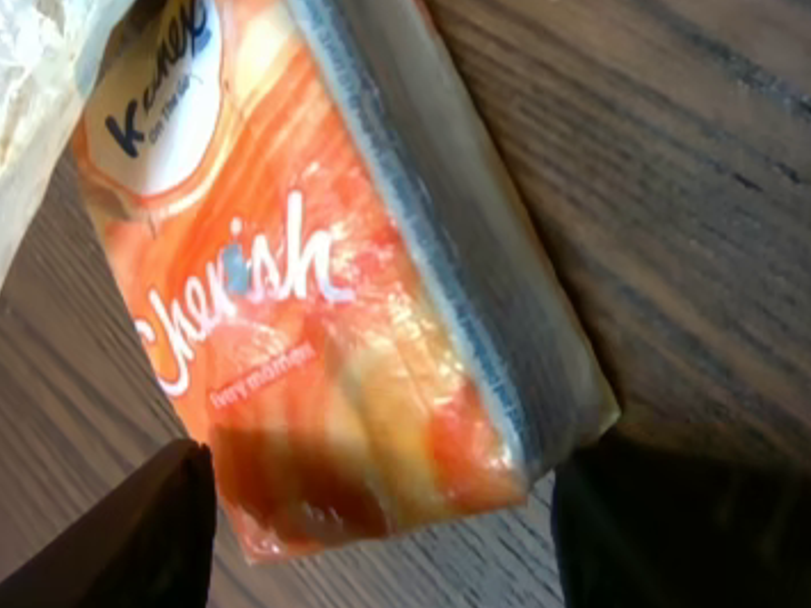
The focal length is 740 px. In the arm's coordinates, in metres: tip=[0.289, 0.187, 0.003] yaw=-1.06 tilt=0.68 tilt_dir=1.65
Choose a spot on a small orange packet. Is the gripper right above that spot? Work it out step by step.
Small orange packet: pixel (359, 328)
Going straight down, the gripper lands at: (389, 481)
Error right in the picture ≈ 0.002 m
Error up in the picture ≈ 0.023 m
Picture right, in the arm's axes = (cos(yaw), sin(yaw)) = (cos(-1.06), sin(-1.06)) = (0.489, -0.872)
Picture up, in the arm's axes = (-sin(yaw), cos(yaw)) = (0.872, 0.489)
Move = error right × picture right + error up × picture up = 0.002 × (0.489, -0.872) + 0.023 × (0.872, 0.489) = (0.021, 0.010) m
Goal = tip + move = (0.289, 0.187) + (0.021, 0.010) = (0.310, 0.197) m
Distance to move = √(0.021² + 0.010²) = 0.023 m
Lined up (within 0.02 m)? 0.023 ≥ 0.02, so no
